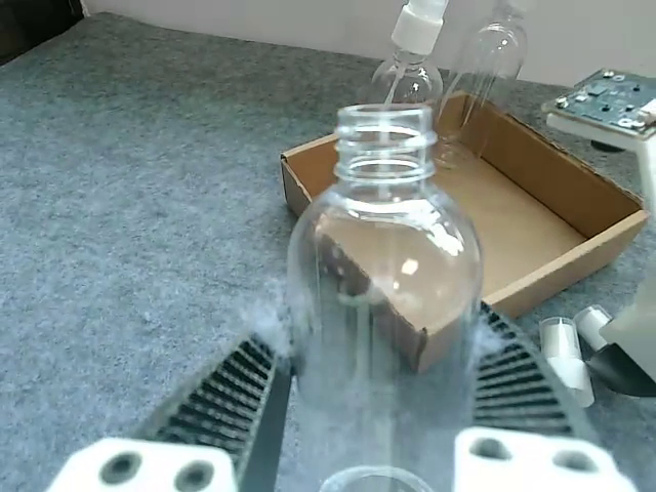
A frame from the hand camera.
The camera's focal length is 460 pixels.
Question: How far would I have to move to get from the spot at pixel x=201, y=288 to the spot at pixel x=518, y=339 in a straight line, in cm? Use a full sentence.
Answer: The real-world distance between the spot at pixel x=201, y=288 and the spot at pixel x=518, y=339 is approximately 20.5 cm.

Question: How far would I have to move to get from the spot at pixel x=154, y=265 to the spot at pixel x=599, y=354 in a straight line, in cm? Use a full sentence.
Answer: The real-world distance between the spot at pixel x=154, y=265 and the spot at pixel x=599, y=354 is approximately 24.5 cm.

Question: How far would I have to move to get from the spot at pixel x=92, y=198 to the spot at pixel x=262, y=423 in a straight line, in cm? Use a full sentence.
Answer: The real-world distance between the spot at pixel x=92, y=198 and the spot at pixel x=262, y=423 is approximately 28.7 cm.

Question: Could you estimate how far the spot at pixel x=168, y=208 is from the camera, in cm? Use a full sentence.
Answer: In camera coordinates, the spot at pixel x=168, y=208 has a depth of 31.9 cm.

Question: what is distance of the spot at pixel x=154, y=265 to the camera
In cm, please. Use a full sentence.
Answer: The range from the camera to the spot at pixel x=154, y=265 is 28.5 cm.

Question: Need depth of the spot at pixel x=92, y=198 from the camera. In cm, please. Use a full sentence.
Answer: In this image, the depth of the spot at pixel x=92, y=198 is roughly 32.7 cm.

